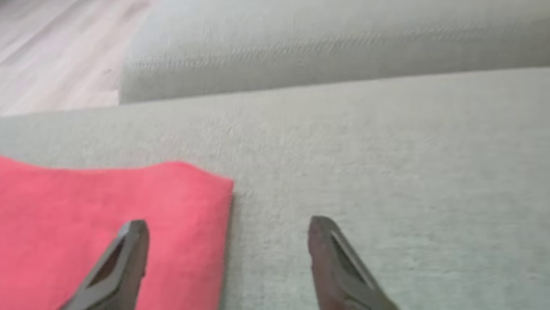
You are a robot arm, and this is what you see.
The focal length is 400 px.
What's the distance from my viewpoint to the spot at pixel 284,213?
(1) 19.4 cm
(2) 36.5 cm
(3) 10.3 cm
1
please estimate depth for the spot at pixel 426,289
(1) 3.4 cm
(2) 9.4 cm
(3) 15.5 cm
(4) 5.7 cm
3
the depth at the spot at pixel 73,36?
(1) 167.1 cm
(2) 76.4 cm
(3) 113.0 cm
1
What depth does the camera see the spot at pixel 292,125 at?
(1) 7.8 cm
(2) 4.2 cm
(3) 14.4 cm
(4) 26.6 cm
4
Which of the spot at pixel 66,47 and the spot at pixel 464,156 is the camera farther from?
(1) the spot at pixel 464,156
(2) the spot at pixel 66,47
2
